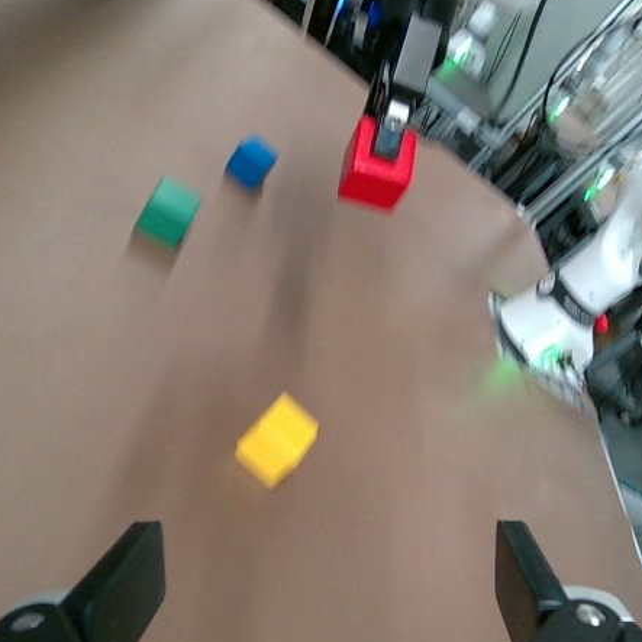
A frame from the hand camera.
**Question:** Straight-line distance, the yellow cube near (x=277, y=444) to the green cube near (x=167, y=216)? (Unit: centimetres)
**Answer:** 29.0 centimetres.

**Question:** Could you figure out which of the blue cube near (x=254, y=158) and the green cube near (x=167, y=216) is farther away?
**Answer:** The blue cube.

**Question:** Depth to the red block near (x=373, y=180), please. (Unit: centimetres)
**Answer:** 57.6 centimetres.

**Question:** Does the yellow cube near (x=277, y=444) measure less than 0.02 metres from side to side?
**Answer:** No.

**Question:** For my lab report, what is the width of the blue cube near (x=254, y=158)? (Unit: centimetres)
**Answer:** 5.6 centimetres.

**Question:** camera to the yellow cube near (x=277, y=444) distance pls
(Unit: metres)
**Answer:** 0.529 metres.

